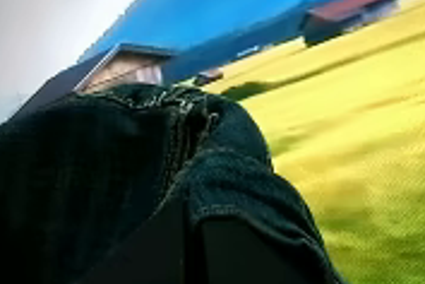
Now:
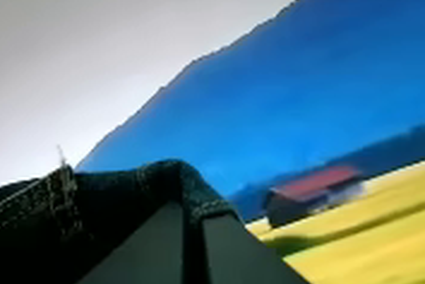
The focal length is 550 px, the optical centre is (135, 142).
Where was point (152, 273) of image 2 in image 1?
on the gripper
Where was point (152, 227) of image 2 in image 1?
on the gripper
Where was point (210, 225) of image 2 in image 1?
on the gripper
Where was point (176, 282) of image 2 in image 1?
on the gripper
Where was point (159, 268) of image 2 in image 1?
on the gripper
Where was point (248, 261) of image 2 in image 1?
on the gripper
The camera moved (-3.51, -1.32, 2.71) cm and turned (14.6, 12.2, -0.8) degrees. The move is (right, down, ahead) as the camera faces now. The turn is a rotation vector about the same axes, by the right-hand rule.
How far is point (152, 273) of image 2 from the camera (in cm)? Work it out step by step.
In image 1: it moves with the camera, so can't triangulate
Depth by eye: about 10.9 cm
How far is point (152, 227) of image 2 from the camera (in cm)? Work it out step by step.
In image 1: it moves with the camera, so can't triangulate
Depth by eye: about 13.2 cm
